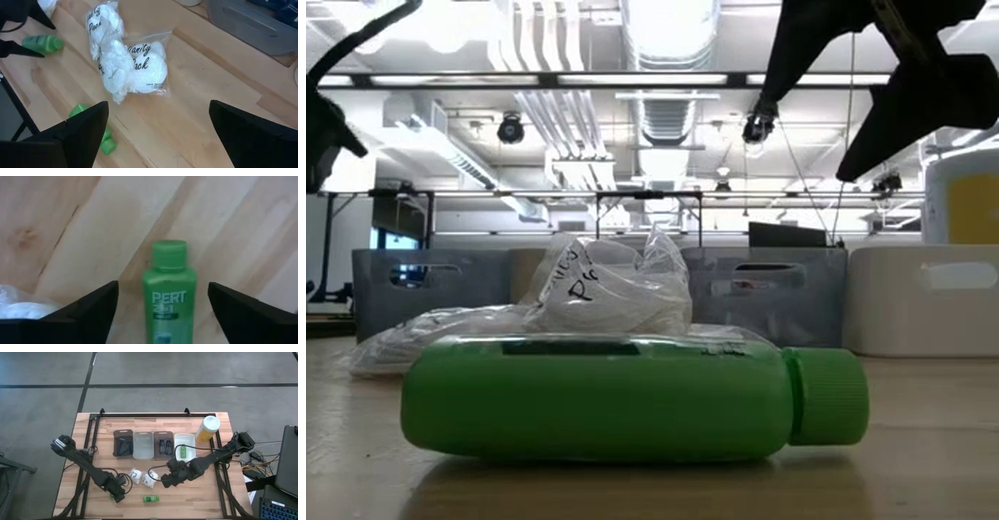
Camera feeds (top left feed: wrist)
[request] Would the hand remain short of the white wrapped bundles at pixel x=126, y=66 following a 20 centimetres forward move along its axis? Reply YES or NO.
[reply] NO
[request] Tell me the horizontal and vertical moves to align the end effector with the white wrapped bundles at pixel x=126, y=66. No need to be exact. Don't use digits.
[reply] Four centimetres left, then zero centimetres up
